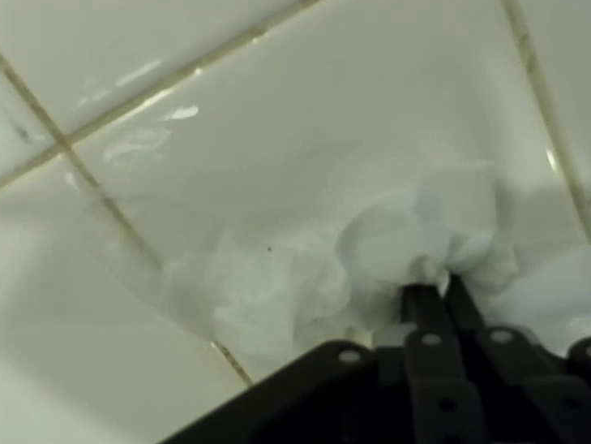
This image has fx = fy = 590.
The real-world distance between point x=141, y=399 and point x=62, y=242 is approximately two inches.
The range from the camera to point x=265, y=415 is four inches.
The camera is separated from point x=62, y=242 by six inches.
The camera is separated from point x=526, y=322 by six inches.
